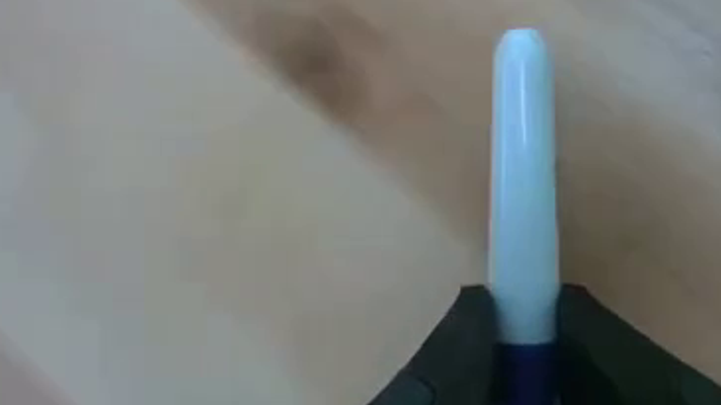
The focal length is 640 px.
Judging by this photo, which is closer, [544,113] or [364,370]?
[544,113]

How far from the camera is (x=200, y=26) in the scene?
13.9 centimetres

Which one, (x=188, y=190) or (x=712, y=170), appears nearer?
(x=712, y=170)

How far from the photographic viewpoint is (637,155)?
108mm

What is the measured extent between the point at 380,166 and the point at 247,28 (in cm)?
4.0

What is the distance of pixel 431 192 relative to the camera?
12.2 cm

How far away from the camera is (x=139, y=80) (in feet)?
0.474

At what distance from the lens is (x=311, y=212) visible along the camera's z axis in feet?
0.430

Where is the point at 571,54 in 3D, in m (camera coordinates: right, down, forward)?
(0.038, -0.027, 0.112)

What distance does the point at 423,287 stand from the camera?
0.123 metres

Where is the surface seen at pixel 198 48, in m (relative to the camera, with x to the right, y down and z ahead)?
(-0.033, -0.032, 0.139)

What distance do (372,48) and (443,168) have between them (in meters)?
0.027

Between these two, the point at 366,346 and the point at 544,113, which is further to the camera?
the point at 366,346

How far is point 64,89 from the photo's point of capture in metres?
0.151

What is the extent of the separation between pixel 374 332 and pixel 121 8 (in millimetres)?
87

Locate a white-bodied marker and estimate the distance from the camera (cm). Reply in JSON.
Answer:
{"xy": [518, 178], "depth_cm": 10.0}

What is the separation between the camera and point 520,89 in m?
0.103

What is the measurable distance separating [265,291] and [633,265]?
73 mm
